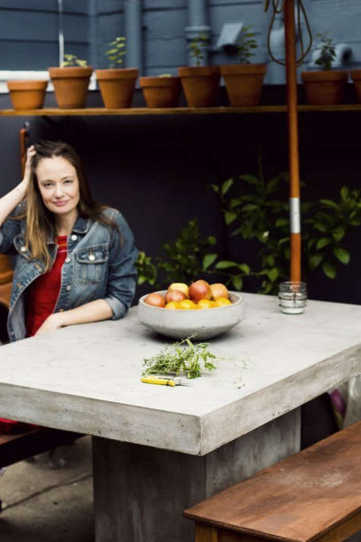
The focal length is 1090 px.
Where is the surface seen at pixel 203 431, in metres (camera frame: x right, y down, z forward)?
(0.06, 0.41, 2.84)

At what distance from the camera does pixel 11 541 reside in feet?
13.3

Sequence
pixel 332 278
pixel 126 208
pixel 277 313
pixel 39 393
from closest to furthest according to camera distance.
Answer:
pixel 39 393, pixel 277 313, pixel 332 278, pixel 126 208

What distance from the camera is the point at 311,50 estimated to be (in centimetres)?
597

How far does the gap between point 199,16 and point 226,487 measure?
3.59m

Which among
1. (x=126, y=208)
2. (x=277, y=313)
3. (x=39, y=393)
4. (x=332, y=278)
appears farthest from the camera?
(x=126, y=208)

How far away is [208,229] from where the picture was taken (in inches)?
229

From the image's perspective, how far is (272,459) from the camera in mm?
3741

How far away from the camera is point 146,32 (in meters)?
6.69

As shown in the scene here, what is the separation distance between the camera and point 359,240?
17.3 ft

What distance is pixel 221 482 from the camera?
3.46 m

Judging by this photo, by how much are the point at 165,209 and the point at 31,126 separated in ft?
3.37

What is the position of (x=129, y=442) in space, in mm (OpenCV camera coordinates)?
(-155, 520, 3312)

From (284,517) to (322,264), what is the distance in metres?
2.45

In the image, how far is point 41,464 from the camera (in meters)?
4.90

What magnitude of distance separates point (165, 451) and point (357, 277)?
2.15 meters

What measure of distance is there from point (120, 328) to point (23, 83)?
2.47 m

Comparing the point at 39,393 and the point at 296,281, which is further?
the point at 296,281

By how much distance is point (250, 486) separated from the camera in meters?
3.16

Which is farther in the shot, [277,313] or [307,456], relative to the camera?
[277,313]

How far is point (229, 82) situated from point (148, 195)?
979mm

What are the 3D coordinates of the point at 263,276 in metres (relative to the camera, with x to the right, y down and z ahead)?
(0.43, 0.03, 5.56)

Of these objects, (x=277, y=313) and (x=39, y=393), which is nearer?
(x=39, y=393)
